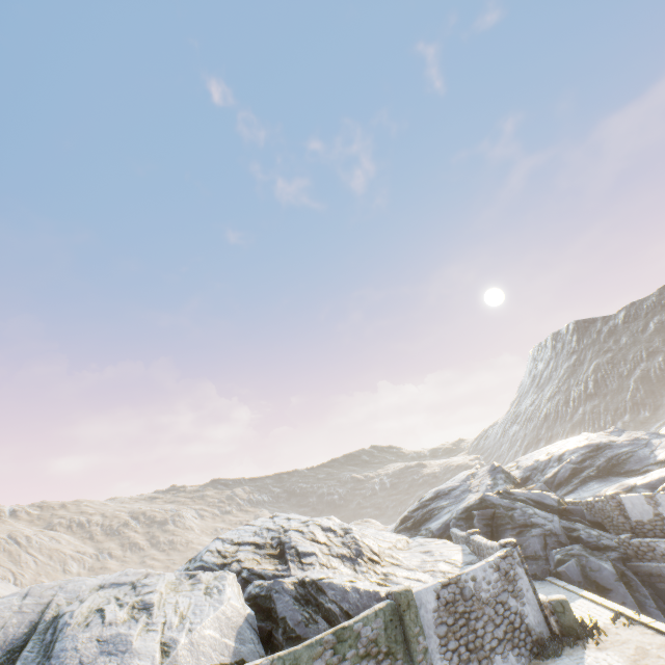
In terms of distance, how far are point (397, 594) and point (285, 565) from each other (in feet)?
26.0

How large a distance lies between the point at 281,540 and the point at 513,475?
23.8 metres

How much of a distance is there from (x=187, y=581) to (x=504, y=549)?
12456 mm

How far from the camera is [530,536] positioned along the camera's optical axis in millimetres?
20141

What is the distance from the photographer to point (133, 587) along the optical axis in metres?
12.1

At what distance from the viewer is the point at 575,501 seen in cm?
2291

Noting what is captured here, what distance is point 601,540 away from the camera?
62.7 ft

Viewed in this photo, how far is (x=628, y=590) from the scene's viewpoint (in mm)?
17016

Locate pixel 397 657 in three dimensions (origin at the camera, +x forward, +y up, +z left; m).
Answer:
(9.54, -9.32, -1.86)

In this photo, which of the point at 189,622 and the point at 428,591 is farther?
the point at 428,591

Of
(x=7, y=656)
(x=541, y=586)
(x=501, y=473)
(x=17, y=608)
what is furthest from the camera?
(x=501, y=473)

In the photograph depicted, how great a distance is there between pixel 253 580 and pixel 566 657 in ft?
39.4

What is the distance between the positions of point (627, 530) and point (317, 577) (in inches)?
727

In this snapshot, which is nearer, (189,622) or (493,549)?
(189,622)

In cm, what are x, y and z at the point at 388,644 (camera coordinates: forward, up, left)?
(959, -901, -160)

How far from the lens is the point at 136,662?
8.38 meters

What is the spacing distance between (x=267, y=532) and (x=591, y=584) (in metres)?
17.7

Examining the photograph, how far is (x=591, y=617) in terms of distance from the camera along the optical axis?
13133mm

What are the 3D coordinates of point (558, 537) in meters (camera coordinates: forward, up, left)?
(19.58, -12.08, -13.31)

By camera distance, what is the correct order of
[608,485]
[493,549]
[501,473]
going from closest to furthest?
[493,549], [608,485], [501,473]

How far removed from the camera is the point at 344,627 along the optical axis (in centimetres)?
938

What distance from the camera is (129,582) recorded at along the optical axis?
1261cm

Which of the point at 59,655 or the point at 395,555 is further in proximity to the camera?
the point at 395,555
